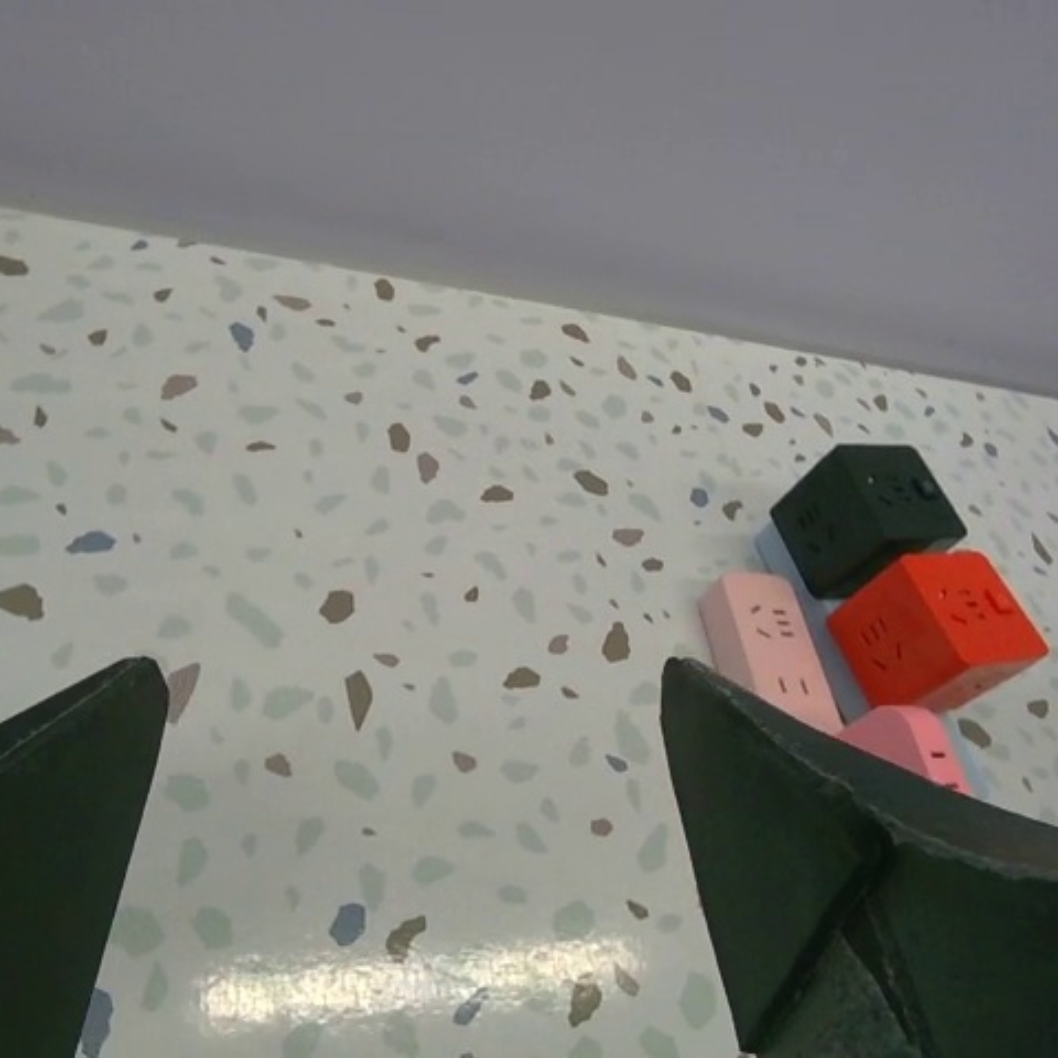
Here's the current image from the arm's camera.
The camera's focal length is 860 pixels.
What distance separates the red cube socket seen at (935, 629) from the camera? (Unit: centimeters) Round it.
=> 38
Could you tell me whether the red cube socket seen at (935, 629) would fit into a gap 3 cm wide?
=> no
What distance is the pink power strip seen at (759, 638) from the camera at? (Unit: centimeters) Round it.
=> 42
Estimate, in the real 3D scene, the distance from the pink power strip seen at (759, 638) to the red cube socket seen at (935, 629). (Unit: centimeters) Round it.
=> 8
